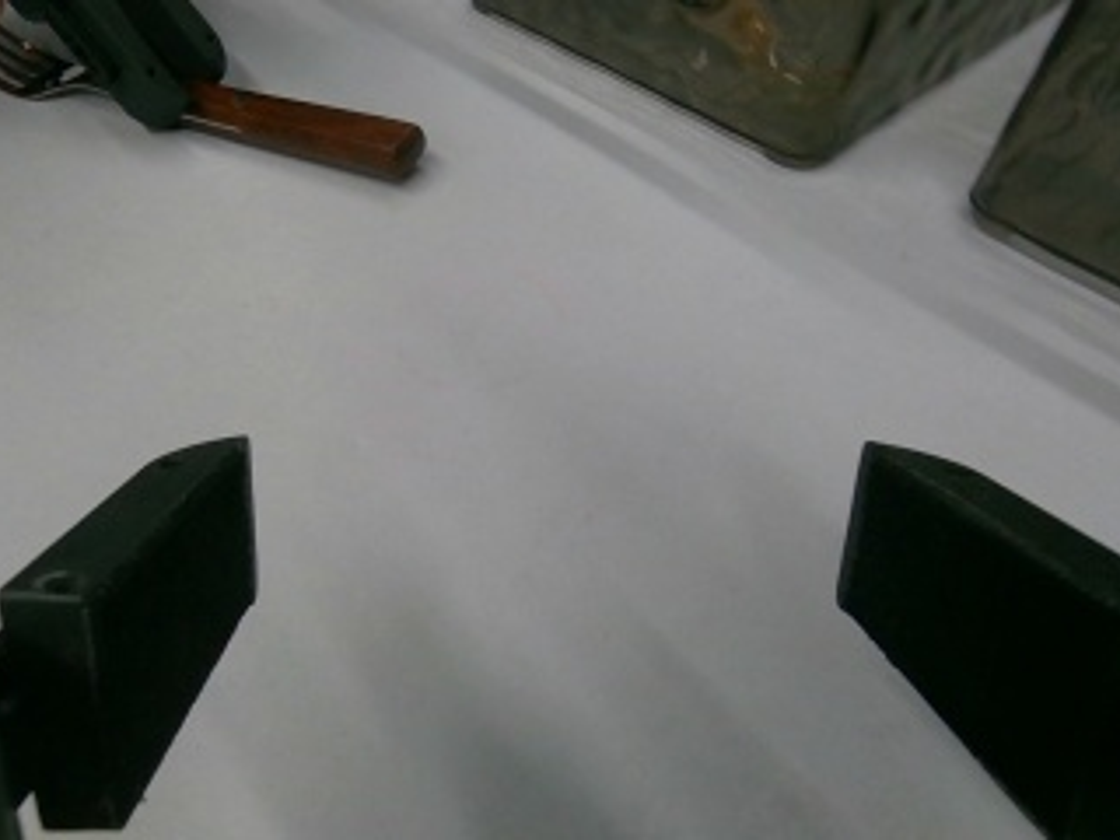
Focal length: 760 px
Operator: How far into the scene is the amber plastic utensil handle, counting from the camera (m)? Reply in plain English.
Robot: The camera is separated from the amber plastic utensil handle by 0.211 metres.
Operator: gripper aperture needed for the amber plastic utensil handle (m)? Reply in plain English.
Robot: Edge to edge, the amber plastic utensil handle spans 0.017 metres.
